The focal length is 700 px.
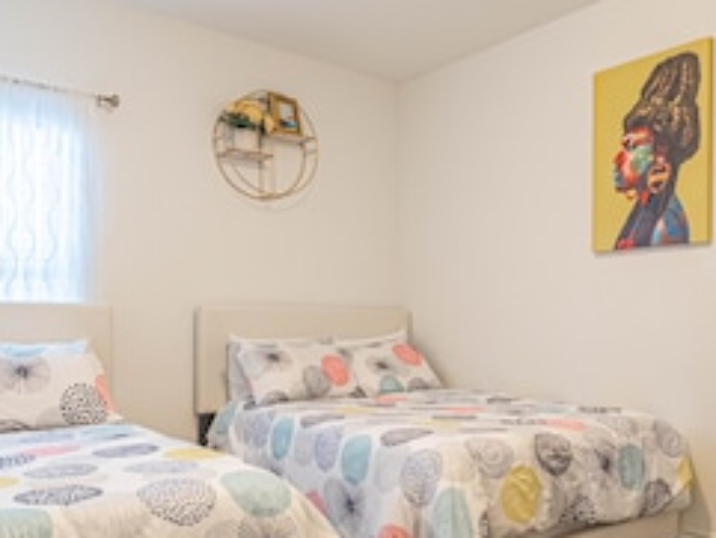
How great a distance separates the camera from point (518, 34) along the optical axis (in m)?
3.61

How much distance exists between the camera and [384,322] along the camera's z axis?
409 centimetres

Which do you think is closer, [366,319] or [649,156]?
[649,156]

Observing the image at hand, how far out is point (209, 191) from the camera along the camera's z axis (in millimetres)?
3634

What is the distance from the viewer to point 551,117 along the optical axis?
341cm

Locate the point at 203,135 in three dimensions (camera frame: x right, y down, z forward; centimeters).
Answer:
(-74, -64, 364)

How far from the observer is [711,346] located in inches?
104

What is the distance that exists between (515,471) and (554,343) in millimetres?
1272

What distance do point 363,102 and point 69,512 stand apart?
3.21 m

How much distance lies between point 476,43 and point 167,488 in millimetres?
2932

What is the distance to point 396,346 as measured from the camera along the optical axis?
3766 mm

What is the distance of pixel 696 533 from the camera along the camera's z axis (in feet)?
8.68

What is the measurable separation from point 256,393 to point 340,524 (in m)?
0.96

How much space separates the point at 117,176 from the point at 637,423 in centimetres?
252

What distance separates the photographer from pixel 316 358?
3.40 metres

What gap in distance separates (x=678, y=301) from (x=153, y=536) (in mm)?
2226

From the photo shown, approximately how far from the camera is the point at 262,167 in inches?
150

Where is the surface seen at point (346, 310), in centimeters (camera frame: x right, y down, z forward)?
(-4, 26, 395)

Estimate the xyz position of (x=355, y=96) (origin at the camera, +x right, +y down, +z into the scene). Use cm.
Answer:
(2, -98, 420)
